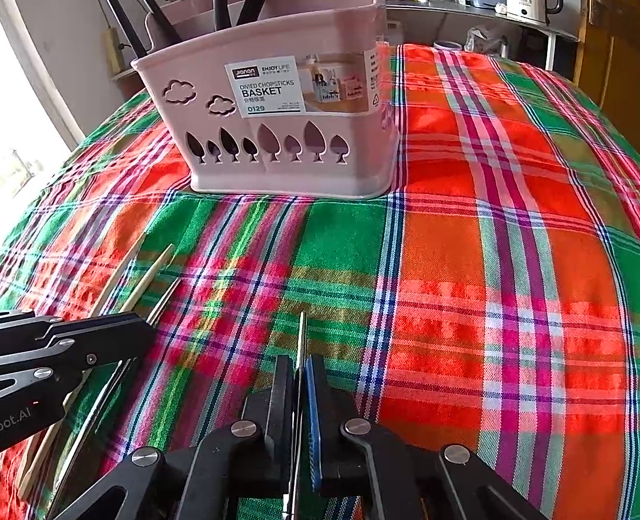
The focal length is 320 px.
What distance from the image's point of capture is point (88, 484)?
94 mm

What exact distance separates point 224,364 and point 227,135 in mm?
134

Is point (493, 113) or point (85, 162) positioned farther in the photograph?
point (85, 162)

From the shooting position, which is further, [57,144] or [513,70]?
[57,144]

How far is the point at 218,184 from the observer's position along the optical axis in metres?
0.21

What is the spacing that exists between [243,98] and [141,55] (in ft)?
0.28

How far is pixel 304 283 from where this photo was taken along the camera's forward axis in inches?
6.00

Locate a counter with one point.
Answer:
(468, 10)

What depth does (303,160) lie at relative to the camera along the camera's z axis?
181 mm

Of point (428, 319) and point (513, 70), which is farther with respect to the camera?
point (513, 70)

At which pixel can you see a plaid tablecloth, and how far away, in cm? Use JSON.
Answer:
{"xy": [529, 275], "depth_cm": 13.4}

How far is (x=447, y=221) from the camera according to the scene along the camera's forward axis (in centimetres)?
16.2

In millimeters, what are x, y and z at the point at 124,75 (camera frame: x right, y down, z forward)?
(-826, -840, 1021)

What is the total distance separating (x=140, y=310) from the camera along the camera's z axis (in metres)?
0.16

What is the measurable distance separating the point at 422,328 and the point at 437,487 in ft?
0.25

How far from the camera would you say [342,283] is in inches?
5.88

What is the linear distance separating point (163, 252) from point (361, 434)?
16.3 cm

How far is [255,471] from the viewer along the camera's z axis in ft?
0.20

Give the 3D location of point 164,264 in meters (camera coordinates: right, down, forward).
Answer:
(-0.094, 0.001, 0.176)
